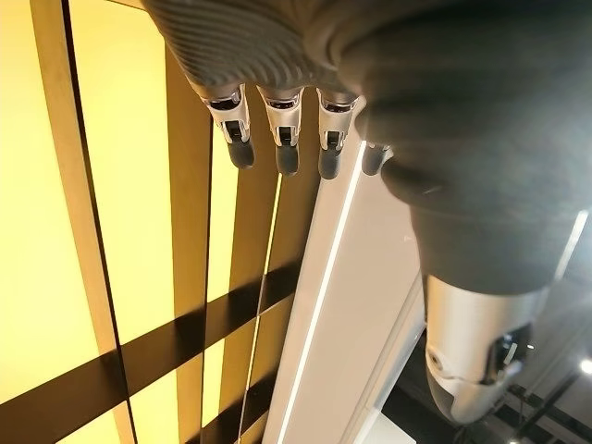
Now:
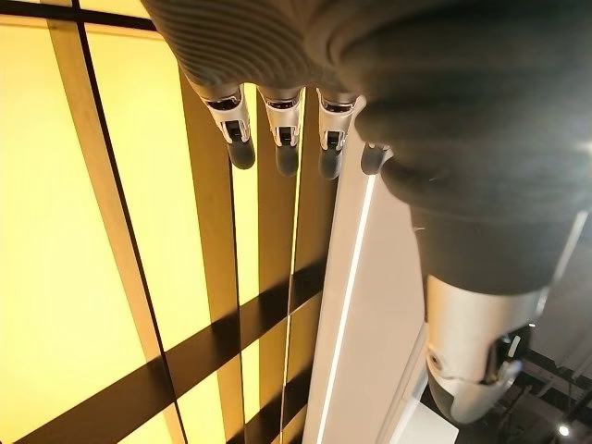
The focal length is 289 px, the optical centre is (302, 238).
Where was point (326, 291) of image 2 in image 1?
[298, 294]
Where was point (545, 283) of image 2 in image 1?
on the gripper
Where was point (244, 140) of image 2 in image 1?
on the gripper
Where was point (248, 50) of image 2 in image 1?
on the gripper
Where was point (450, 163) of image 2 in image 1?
on the gripper
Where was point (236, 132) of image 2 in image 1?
on the gripper
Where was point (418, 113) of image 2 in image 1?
on the gripper
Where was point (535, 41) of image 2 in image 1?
on the gripper
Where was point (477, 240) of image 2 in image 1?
on the gripper
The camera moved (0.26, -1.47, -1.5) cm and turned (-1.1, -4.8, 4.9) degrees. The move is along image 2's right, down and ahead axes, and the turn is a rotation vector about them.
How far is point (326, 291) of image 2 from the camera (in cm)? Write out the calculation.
In image 1: (298, 294)
Lens distortion: small
With the camera's turn undone = (298, 294) rotated by (1.1, 4.8, -4.9) degrees = (327, 288)
Shift in y = 288 − 291 = -3 px, too small to triangulate
Estimated depth ≈ 116.6 cm
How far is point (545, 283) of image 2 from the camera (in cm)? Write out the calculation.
In image 1: it moves with the camera, so can't triangulate
Estimated depth ≈ 7.5 cm
